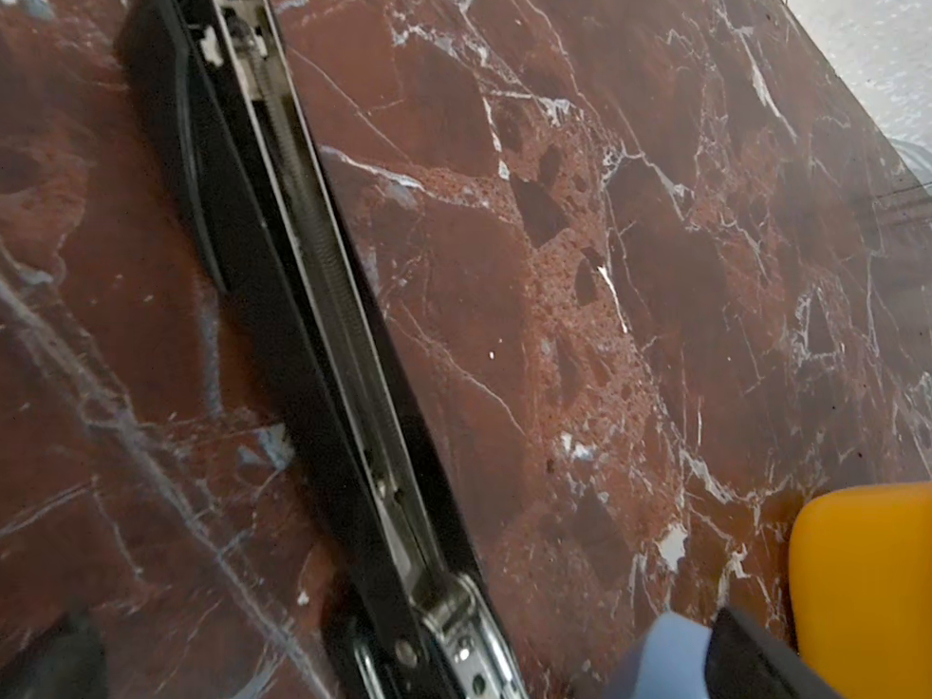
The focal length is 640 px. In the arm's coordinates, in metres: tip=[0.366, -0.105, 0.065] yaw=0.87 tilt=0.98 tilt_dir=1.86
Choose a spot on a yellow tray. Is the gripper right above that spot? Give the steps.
Yellow tray: at (909, 562)
Spot straight below the gripper: (230, 605)
Gap right in the picture: about 0.267 m
Gap up in the picture: about -0.005 m (measured in the arm's xy plane; from this camera angle, the point appears above the landing spot)
Picture right, in the arm's axes = (cos(yaw), sin(yaw)) = (cos(0.87), sin(0.87)) = (0.645, 0.764)
Picture up, in the arm's axes = (-sin(yaw), cos(yaw)) = (-0.764, 0.645)
Move = gap right * picture right + gap up * picture up = 0.267 * (0.645, 0.764) + (-0.005) * (-0.764, 0.645) = (0.176, 0.201) m
New position = tip + move = (0.366, -0.105) + (0.176, 0.201) = (0.542, 0.096) m
Distance to move = sqrt(0.176^2 + 0.201^2) = 0.267 m
Lined up (within 0.02 m)? 0.267 >= 0.02, so no
